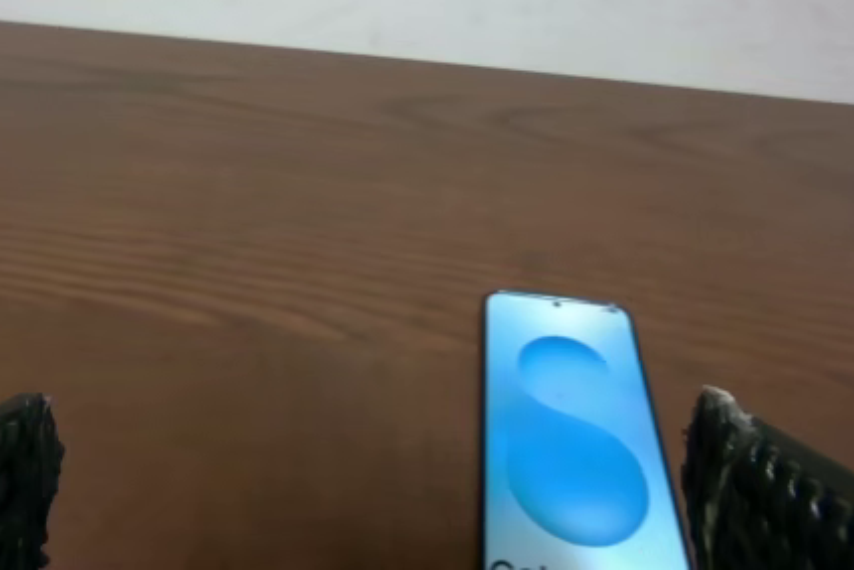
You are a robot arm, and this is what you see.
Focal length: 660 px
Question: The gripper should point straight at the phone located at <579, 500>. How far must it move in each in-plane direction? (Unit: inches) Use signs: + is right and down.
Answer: [2.9, 5.3]

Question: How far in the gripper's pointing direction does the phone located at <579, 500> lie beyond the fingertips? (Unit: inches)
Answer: 4.0

